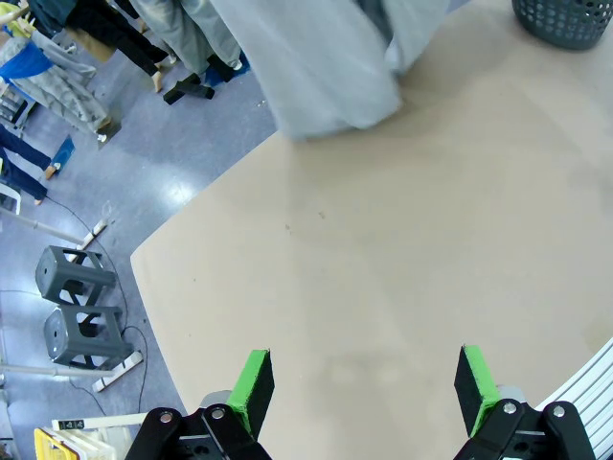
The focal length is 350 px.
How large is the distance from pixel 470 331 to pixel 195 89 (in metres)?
2.068

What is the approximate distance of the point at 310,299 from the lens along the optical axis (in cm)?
48.8

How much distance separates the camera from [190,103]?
2030mm

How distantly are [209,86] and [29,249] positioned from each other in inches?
89.22

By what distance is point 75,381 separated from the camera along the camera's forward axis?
70.93 inches

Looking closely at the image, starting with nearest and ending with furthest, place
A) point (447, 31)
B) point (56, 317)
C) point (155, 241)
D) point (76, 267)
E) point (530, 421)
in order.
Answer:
point (530, 421)
point (447, 31)
point (155, 241)
point (56, 317)
point (76, 267)

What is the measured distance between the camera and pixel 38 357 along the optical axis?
205.9 centimetres

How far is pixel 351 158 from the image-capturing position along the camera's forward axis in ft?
1.718

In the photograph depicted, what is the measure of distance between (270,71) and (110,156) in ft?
7.514

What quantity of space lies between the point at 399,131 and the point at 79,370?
1890 mm

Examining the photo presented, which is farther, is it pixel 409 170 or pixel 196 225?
pixel 196 225

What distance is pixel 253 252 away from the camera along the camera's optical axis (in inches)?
21.36

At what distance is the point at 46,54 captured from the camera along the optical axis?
1.655 meters

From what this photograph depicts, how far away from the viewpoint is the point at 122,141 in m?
2.224

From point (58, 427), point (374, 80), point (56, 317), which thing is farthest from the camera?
point (56, 317)

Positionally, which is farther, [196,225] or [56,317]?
[56,317]

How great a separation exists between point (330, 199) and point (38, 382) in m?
2.895

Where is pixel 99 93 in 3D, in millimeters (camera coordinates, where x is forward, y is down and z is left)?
(2627, -1300, 1910)

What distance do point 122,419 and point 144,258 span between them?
1096mm

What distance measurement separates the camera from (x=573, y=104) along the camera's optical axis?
40.7 cm

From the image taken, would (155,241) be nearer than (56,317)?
Yes

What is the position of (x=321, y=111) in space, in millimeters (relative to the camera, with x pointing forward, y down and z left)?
(494, -182, -24)

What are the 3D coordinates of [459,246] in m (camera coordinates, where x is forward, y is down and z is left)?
(0.431, 0.017, -0.205)
